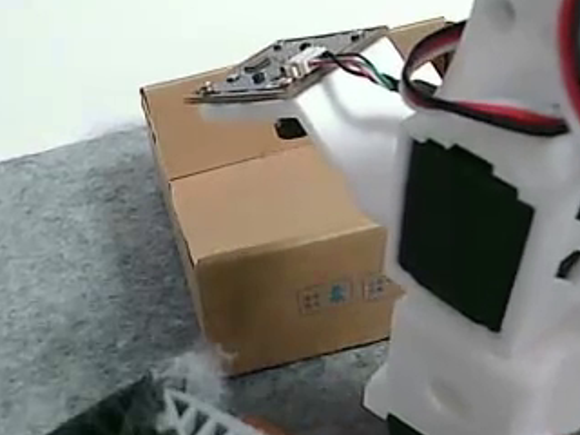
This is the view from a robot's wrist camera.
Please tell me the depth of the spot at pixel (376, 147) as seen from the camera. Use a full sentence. From the viewpoint of this photo, the spot at pixel (376, 147) is 19.1cm away.
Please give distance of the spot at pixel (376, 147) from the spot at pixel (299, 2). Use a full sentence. The distance separating the spot at pixel (376, 147) and the spot at pixel (299, 2) is roughly 28.9cm.
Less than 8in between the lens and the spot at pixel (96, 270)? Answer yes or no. no
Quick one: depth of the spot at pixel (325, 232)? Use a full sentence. The spot at pixel (325, 232) sits 26.7cm from the camera.
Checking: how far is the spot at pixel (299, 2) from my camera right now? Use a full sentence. In this image, the depth of the spot at pixel (299, 2) is roughly 46.1cm.
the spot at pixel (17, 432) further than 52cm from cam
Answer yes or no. no
